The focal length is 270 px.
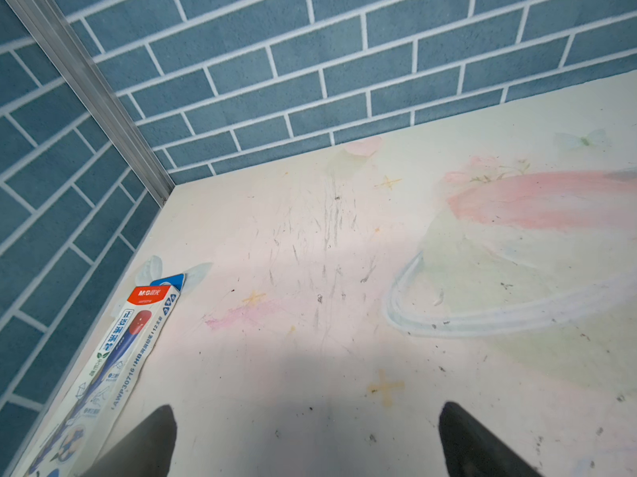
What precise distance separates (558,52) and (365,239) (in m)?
0.36

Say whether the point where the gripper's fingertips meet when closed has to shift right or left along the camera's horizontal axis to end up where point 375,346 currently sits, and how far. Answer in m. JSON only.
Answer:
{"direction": "right", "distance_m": 0.046}

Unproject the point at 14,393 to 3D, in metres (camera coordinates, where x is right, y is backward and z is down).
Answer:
(-0.301, -0.241, 0.143)

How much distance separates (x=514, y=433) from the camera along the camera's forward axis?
145 mm

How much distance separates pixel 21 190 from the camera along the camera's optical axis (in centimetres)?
28.7

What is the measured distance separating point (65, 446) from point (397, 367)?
25.5cm

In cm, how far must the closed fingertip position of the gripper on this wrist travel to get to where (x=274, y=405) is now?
10.8

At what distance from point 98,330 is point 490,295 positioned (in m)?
0.38

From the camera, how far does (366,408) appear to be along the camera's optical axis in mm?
168

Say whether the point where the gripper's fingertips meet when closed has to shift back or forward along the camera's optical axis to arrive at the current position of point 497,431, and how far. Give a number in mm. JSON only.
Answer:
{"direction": "forward", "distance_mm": 55}

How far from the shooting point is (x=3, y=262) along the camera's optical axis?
0.846 ft

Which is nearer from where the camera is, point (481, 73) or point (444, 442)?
point (444, 442)

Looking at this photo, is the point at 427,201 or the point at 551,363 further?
the point at 427,201

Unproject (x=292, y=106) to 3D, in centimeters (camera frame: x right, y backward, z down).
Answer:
(-4.3, -42.7, -19.1)

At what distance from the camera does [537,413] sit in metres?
0.15

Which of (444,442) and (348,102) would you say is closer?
(444,442)

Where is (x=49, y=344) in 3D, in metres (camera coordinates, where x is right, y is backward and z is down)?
(-0.302, -0.281, 0.111)

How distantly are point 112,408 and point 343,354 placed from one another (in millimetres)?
192

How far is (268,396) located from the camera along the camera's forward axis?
0.19 metres

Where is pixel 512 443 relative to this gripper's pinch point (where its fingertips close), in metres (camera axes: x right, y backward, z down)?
(0.108, -0.051, 0.047)

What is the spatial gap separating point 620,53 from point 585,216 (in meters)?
0.30

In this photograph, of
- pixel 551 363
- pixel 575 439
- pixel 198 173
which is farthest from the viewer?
pixel 198 173

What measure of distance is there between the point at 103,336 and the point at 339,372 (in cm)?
25.2

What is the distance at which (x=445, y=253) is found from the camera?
0.780 feet

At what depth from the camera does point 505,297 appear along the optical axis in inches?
7.83

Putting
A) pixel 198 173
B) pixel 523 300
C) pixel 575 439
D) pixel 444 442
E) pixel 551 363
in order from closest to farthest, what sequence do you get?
pixel 444 442
pixel 575 439
pixel 551 363
pixel 523 300
pixel 198 173

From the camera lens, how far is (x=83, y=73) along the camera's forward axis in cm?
37.4
